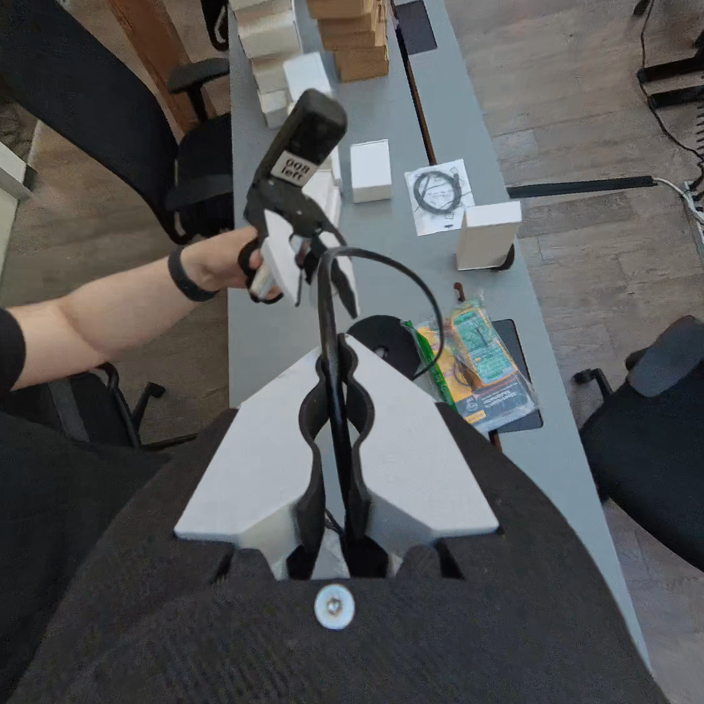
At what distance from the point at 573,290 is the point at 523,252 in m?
0.287

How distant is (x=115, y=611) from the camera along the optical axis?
5.0 centimetres

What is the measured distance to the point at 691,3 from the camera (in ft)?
6.840

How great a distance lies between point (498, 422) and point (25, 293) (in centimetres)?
259.5

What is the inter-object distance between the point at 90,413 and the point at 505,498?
4.338 feet

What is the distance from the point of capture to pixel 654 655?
1140 millimetres

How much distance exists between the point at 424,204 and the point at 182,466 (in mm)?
1000

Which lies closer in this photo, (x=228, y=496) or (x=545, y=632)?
(x=545, y=632)

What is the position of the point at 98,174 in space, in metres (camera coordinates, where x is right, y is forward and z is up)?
(-1.648, 2.205, 1.145)

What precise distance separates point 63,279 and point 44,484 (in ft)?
7.135

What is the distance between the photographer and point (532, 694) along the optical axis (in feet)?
0.133

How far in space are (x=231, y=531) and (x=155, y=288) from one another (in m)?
0.404

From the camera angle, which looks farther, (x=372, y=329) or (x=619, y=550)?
(x=619, y=550)

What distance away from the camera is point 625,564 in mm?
1236

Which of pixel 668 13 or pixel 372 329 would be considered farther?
pixel 668 13

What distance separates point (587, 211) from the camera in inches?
68.19

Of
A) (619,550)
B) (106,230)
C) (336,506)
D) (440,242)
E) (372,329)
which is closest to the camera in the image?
(336,506)

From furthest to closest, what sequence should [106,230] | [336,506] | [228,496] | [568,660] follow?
[106,230], [336,506], [228,496], [568,660]

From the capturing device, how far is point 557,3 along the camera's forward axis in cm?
222.3

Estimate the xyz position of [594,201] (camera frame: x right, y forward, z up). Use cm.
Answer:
(118.3, 174.6, 73.0)

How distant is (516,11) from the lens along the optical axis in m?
2.241

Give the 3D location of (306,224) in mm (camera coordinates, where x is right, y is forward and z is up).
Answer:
(-45, 336, 124)

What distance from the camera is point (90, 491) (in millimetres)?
398
